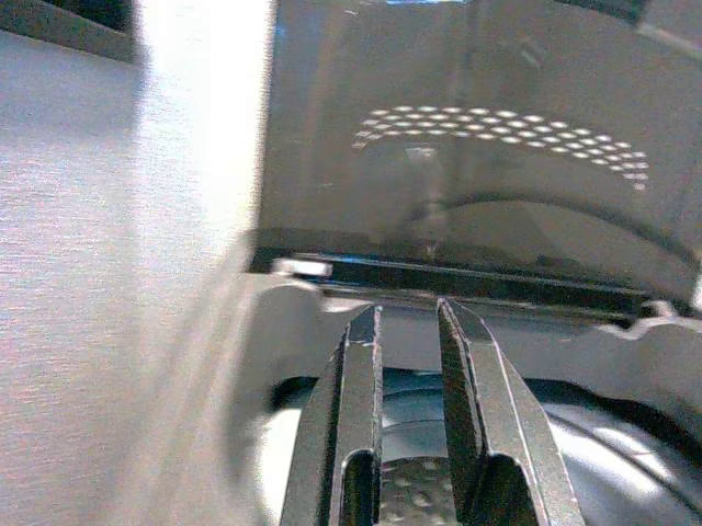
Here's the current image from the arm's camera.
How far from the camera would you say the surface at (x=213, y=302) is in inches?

12.2

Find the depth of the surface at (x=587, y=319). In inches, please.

17.0

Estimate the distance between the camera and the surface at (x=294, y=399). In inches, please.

16.3

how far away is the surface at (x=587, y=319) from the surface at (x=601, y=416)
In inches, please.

4.2

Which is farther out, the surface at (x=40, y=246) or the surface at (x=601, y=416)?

surface at (x=601, y=416)

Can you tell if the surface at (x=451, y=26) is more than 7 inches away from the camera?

yes

